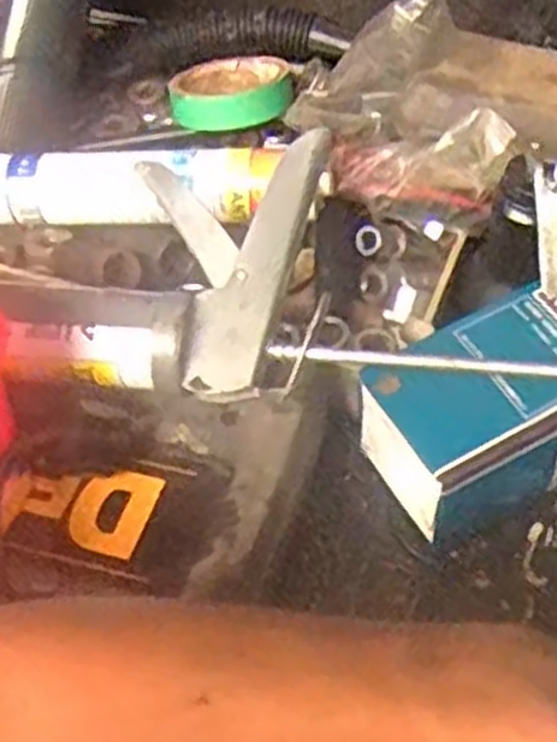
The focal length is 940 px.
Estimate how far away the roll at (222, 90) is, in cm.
68.3
